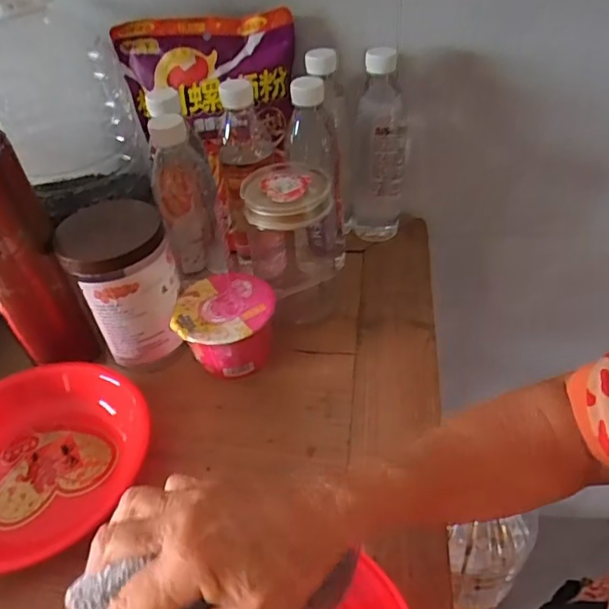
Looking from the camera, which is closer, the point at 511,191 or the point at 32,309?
the point at 32,309

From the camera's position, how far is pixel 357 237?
27.08 inches

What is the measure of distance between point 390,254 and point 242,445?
1.002ft

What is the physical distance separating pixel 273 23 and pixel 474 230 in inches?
14.74

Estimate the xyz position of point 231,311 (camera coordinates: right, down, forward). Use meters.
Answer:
(-0.070, 0.007, 0.519)

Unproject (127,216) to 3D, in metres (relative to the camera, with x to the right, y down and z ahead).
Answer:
(-0.171, -0.085, 0.521)

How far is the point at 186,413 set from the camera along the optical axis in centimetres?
51.6

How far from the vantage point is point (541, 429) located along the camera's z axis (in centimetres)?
32.1

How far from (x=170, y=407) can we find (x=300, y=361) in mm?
135

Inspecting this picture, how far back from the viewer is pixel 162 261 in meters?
0.502

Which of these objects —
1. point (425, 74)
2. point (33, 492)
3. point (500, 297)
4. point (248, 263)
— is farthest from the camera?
point (500, 297)

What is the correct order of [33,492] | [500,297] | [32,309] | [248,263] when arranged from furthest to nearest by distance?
[500,297] → [248,263] → [32,309] → [33,492]

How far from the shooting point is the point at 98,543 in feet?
0.892

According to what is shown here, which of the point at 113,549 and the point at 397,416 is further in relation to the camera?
the point at 397,416

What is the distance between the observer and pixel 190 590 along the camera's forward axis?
24.3 centimetres

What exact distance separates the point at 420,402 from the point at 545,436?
18.5cm

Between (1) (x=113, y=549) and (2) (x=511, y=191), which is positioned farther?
(2) (x=511, y=191)

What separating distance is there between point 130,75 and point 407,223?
1.234ft

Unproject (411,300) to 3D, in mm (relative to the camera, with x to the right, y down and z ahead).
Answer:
(119, -5, 600)

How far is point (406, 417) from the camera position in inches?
19.23

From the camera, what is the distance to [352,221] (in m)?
0.707

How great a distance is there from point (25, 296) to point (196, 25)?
0.326 meters

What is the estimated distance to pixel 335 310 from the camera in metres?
0.611
